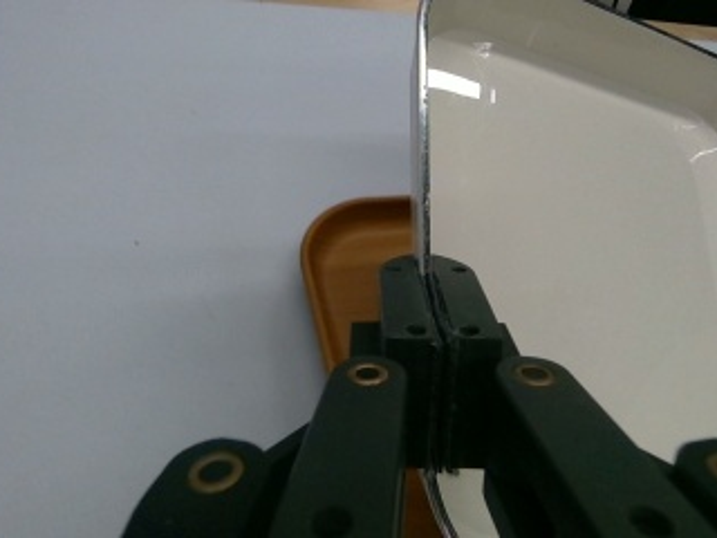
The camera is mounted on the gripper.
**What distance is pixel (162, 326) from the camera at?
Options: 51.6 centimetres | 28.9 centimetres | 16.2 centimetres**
16.2 centimetres

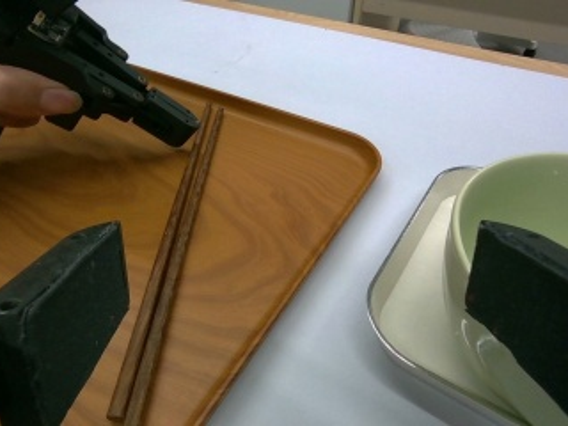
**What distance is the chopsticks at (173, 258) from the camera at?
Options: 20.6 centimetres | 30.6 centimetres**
20.6 centimetres

